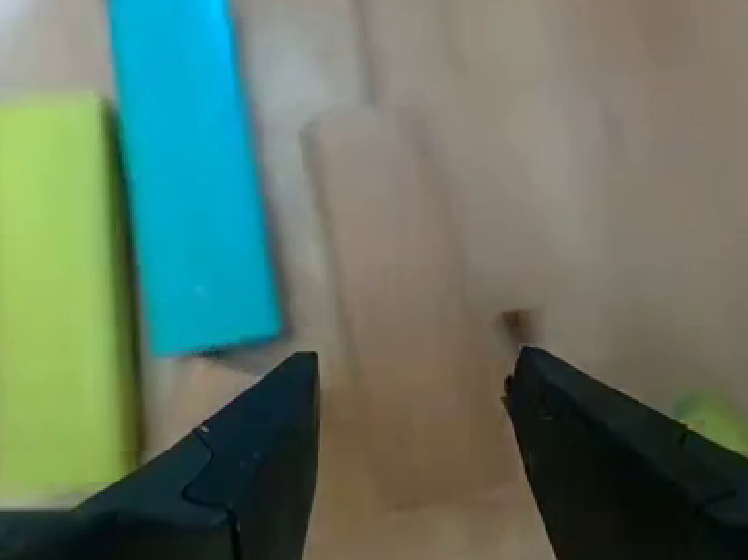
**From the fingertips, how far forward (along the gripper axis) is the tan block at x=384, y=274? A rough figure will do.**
Roughly 0.02 meters.

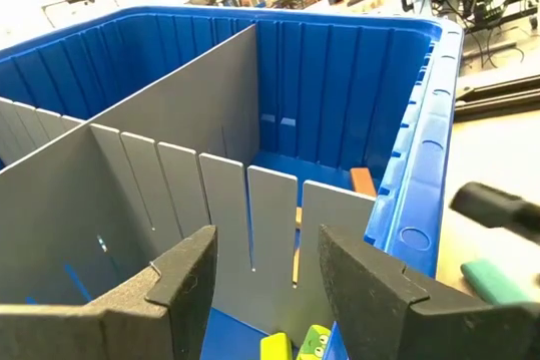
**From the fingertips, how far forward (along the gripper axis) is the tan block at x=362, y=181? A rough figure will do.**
Roughly 0.21 meters.

